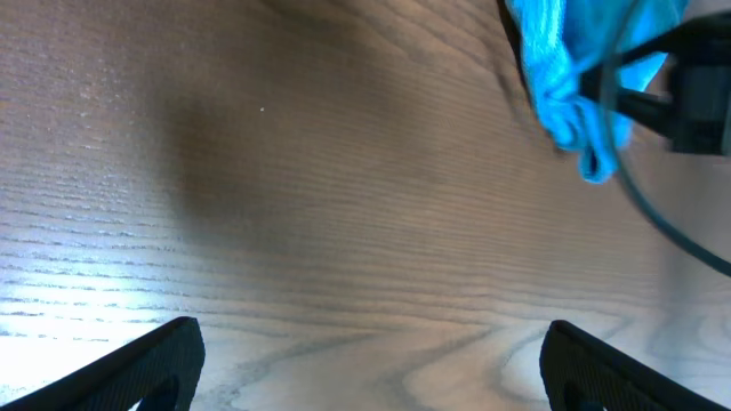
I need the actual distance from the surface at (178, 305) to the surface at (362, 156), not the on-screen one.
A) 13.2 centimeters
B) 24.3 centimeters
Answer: A
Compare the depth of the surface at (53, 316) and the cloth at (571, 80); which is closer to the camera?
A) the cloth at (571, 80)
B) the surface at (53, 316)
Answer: B
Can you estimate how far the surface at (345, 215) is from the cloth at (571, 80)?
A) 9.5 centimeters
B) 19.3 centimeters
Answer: B
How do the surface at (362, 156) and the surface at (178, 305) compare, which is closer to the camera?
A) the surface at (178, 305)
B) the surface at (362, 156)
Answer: A
